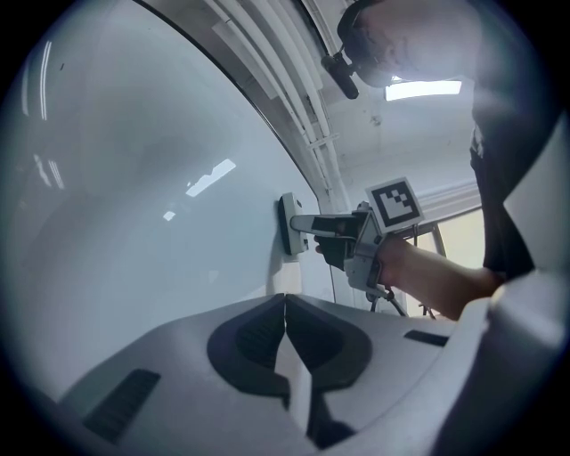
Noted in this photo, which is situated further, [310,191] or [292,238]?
[310,191]

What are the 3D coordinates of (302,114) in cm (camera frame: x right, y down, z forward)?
(17.4, -116.7, 113.0)

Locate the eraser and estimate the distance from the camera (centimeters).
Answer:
[286,226], 24.5 centimeters

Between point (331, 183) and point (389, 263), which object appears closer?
point (389, 263)

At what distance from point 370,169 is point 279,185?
2.705 metres

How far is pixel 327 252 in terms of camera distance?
246mm

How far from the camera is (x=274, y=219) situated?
24.3 centimetres

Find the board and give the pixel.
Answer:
(134, 196)

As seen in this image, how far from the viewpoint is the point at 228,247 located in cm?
13.9

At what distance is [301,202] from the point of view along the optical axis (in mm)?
419

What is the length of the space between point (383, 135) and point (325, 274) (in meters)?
2.871

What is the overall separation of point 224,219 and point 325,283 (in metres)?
0.447

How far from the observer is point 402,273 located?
14.0cm

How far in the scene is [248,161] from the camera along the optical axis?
20.4 centimetres

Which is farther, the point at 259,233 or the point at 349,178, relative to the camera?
the point at 349,178

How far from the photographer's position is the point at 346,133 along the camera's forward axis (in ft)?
6.332

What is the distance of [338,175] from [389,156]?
1312 mm

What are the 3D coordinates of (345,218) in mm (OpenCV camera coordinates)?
(87, -14, 186)

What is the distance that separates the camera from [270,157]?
0.285m
